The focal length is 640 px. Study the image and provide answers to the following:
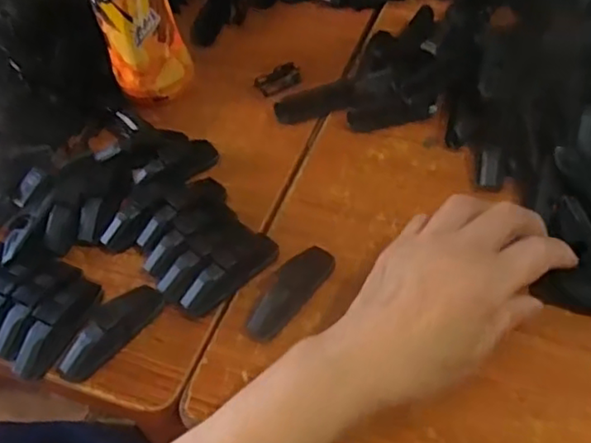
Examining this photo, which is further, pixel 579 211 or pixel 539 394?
pixel 579 211

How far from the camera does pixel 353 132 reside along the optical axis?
511 millimetres

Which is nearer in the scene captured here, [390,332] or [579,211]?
[390,332]

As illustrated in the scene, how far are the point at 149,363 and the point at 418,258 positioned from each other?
0.593 ft

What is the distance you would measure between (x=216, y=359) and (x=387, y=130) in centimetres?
22.8

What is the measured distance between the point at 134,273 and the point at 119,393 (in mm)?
94

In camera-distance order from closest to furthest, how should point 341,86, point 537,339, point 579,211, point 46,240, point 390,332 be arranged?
point 390,332
point 537,339
point 579,211
point 46,240
point 341,86

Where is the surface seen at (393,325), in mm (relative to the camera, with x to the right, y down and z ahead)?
(52, 56, 341)

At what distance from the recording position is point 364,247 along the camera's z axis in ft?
1.44

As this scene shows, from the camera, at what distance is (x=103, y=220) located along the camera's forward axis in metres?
0.47

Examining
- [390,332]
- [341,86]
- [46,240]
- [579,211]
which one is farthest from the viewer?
[341,86]

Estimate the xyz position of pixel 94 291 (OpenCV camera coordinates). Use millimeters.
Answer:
(-136, 47, 436)

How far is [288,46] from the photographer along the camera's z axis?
0.61 meters

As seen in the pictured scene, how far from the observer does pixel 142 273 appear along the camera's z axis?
45.0cm

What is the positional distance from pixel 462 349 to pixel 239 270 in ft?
0.51

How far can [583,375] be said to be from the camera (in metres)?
0.37

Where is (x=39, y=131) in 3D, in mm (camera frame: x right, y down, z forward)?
(-217, -76, 546)

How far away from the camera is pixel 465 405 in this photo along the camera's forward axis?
36.4cm

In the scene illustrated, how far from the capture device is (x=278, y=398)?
32.5 centimetres

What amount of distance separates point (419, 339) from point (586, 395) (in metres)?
0.11

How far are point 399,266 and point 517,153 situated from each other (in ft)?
0.53

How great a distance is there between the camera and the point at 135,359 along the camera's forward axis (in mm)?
407

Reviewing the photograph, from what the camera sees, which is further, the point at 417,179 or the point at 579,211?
the point at 417,179
